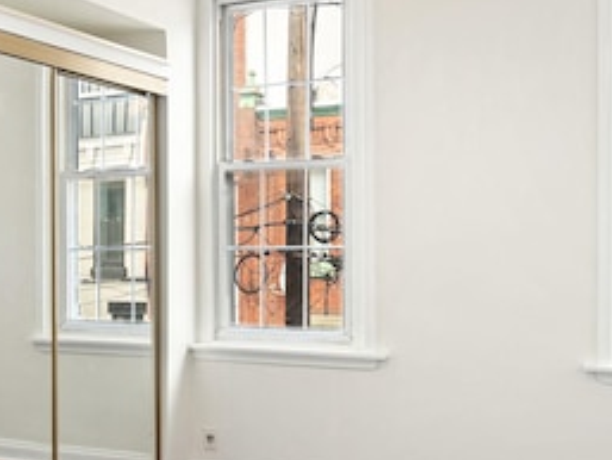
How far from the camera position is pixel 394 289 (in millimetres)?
3941

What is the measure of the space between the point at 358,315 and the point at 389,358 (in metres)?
0.26

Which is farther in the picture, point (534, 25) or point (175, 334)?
point (175, 334)

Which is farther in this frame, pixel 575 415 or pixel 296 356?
pixel 296 356

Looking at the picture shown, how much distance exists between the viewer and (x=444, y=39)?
150 inches

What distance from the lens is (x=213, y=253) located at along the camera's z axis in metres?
4.45

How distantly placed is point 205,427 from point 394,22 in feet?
7.44

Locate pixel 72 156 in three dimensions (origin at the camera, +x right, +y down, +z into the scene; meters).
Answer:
(-0.99, -0.32, 3.68)

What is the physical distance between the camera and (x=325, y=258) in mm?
4199

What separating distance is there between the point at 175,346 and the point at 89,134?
1170 millimetres

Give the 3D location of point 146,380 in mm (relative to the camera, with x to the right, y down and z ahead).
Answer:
(-764, 729, 4160)

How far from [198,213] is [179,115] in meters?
0.52

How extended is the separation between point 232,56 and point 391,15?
976 mm

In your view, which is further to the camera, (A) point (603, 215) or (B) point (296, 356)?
(B) point (296, 356)

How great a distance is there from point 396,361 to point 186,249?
48.9 inches

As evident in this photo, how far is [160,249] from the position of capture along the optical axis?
424cm

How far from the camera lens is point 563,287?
3.55 m

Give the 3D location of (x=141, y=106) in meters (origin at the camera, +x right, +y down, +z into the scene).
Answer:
(-0.78, -0.60, 4.12)

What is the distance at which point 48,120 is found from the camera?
356 centimetres

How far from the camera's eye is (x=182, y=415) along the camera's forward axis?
4356 millimetres

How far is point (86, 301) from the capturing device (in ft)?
12.3
